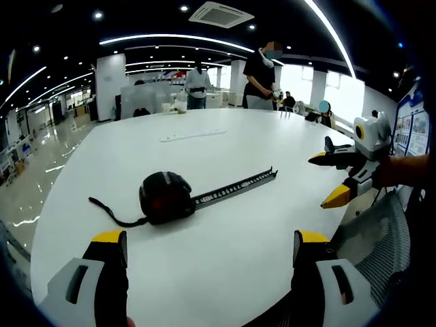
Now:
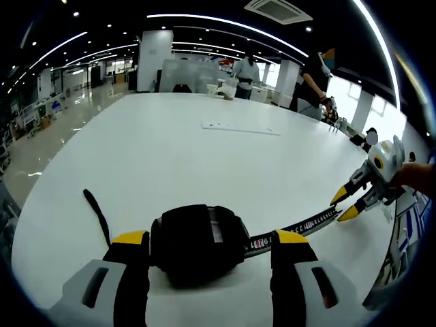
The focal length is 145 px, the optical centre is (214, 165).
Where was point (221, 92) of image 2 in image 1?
[175, 108]
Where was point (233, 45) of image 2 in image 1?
[183, 56]
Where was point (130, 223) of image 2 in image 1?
[126, 206]
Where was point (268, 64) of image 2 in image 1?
[219, 68]
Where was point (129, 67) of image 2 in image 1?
[88, 97]
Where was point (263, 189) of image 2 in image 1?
[208, 170]
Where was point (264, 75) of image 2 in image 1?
[217, 80]
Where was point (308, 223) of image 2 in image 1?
[245, 182]
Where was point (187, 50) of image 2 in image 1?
[140, 70]
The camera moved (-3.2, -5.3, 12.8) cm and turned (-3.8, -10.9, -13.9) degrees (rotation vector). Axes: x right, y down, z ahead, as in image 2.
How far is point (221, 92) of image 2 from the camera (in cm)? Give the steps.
Same point in image 1: (175, 108)
Lens distortion: too large to triangulate
Depth ≈ 86.6 cm
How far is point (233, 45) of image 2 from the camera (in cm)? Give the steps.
Same point in image 1: (183, 56)
Lens distortion: too large to triangulate
Depth ≈ 472.0 cm
